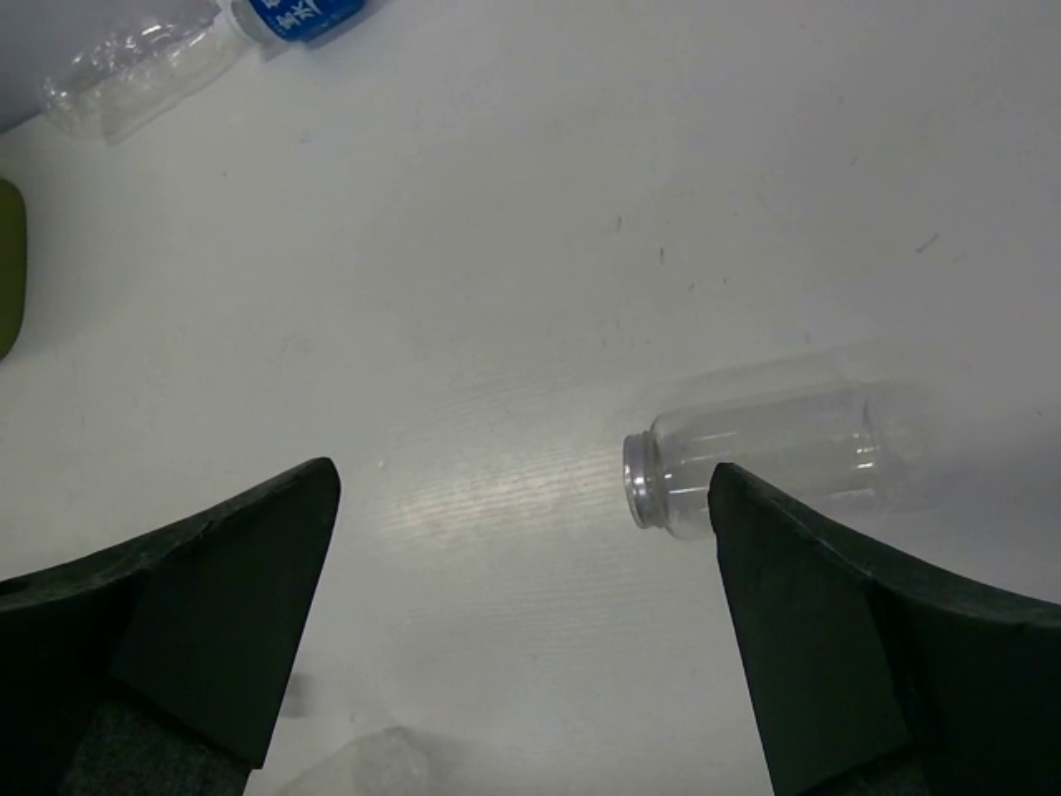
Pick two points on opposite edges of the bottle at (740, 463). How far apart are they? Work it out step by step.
Real size ≈ 15.9 cm
Endpoints: (626, 483), (909, 436)
Size in the image = √((909 - 626)² + (483 - 436)²) = 287 px
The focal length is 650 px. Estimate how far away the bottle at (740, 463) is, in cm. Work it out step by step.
Depth = focal length · real size / size in the image = 650 · 15.9 / 287 = 36.0 cm
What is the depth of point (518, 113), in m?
0.45
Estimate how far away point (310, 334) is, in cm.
49.4
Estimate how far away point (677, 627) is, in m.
0.38
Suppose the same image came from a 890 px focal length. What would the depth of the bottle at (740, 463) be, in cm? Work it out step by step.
Depth = focal length · real size / size in the image = 890 · 15.9 / 287 = 49.3 cm
